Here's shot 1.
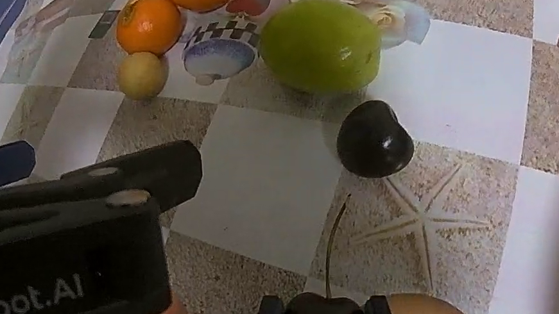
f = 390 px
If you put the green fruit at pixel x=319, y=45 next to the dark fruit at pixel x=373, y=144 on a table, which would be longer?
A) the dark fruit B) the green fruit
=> B) the green fruit
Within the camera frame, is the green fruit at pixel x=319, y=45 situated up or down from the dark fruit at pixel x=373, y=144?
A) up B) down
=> A) up
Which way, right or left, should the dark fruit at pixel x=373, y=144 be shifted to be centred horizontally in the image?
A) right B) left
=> B) left
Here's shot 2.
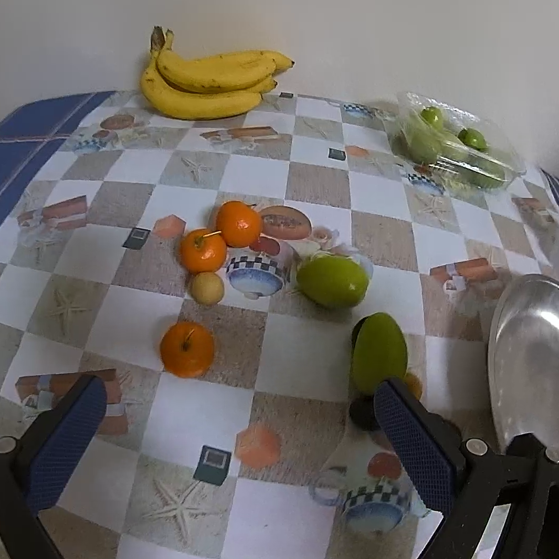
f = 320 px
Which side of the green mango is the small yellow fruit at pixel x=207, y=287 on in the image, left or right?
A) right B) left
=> B) left
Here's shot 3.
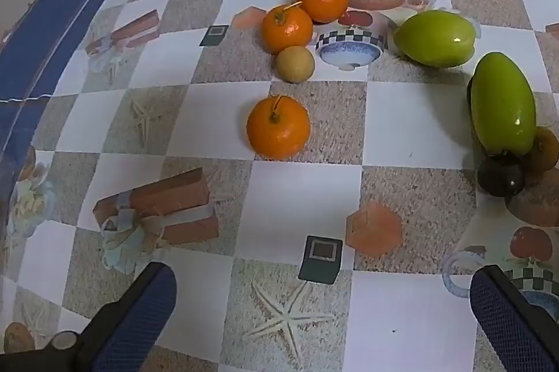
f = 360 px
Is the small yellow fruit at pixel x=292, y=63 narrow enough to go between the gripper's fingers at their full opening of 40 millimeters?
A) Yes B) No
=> A) Yes
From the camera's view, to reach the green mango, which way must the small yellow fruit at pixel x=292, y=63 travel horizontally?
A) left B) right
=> B) right
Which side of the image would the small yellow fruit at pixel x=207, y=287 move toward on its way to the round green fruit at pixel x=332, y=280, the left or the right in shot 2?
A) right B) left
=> A) right
